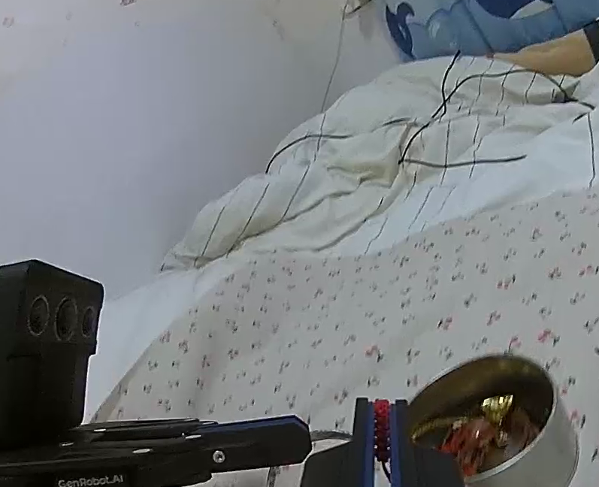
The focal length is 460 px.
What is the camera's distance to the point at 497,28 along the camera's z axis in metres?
0.91

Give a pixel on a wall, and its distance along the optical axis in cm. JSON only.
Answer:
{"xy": [4, 137], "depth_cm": 79.7}

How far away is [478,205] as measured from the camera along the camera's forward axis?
57.1cm

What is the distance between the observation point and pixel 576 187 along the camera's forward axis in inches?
18.63

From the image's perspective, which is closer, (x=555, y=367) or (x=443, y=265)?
(x=555, y=367)

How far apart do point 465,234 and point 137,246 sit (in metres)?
0.66

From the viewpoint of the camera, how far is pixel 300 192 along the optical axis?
88.8cm

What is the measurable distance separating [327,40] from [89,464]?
127.3cm

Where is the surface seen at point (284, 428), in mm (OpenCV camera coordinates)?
(-8, 77, 184)

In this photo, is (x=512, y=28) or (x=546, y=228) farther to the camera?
(x=512, y=28)

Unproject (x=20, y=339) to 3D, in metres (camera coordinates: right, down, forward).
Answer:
(-0.118, 0.035, 0.165)

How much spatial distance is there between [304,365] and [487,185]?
358mm

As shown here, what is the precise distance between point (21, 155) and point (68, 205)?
0.509 ft

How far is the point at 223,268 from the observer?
75.8 cm

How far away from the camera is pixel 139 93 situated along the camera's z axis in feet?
3.28

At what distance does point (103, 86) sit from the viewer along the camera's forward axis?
95.4cm

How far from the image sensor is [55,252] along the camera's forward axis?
2.685ft

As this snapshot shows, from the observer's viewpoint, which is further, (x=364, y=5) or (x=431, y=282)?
(x=364, y=5)

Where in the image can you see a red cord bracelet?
(380, 434)

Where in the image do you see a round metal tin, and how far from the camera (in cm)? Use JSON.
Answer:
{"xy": [538, 460], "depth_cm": 17.8}
